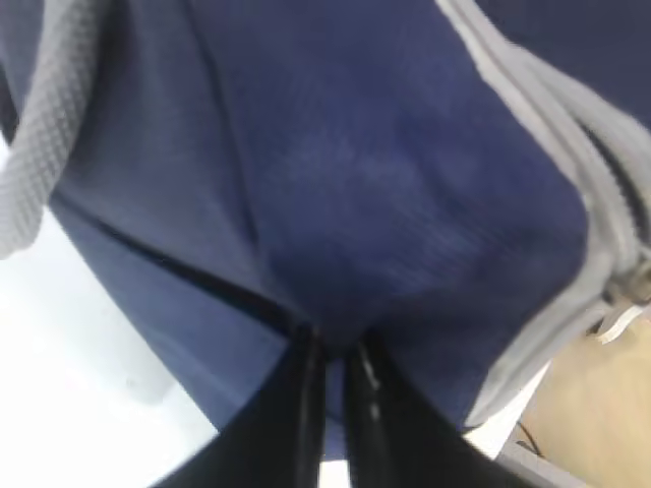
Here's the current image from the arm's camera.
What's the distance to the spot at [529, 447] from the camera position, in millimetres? The camera is 1127 millimetres from the spot at [529, 447].
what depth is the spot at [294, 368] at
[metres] Maybe 0.093 metres.
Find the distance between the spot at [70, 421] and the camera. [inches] Roughly 10.2 inches from the viewpoint.
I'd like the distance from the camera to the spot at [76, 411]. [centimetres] About 26.1 centimetres.
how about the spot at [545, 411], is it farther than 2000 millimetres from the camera Nope.
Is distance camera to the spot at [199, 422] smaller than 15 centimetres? Nope.
